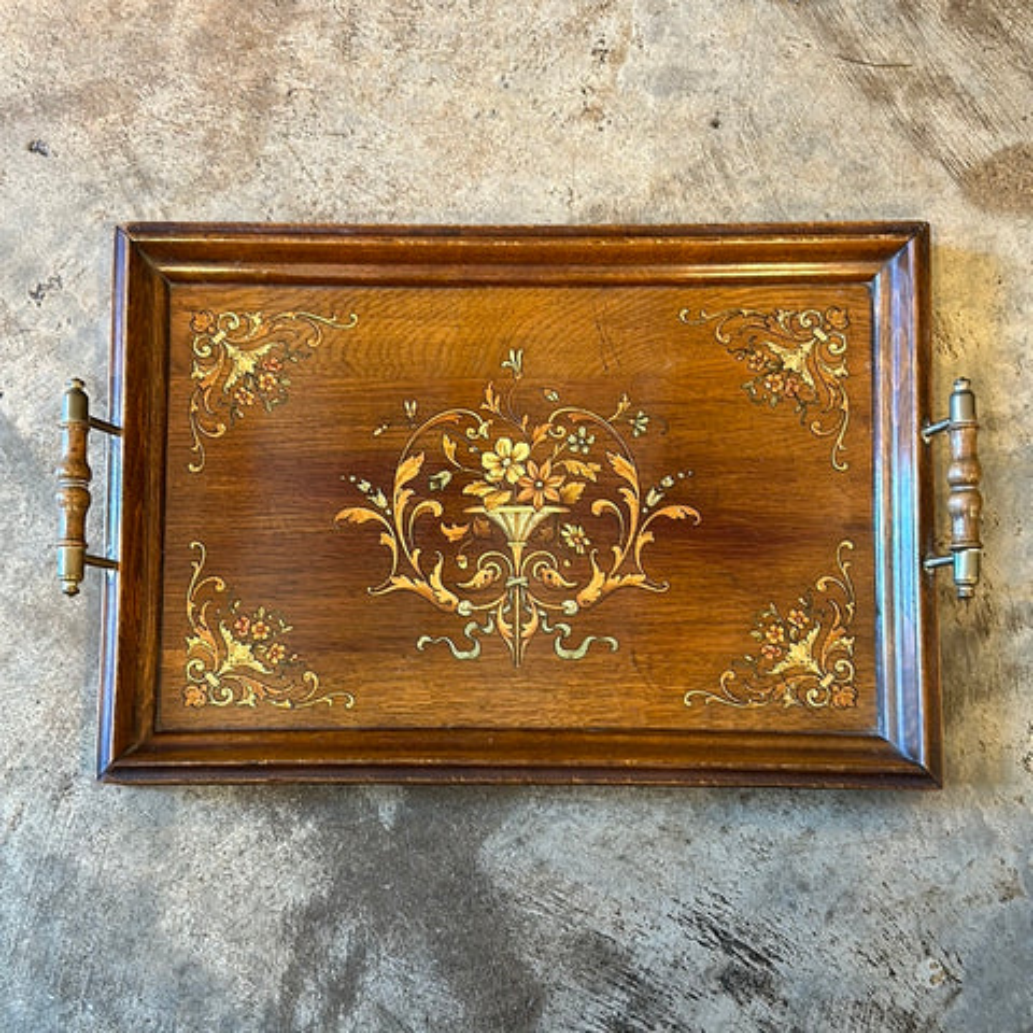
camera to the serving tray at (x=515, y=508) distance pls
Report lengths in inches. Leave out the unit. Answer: 35.1
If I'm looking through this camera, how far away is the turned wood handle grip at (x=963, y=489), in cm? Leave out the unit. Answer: 84.8
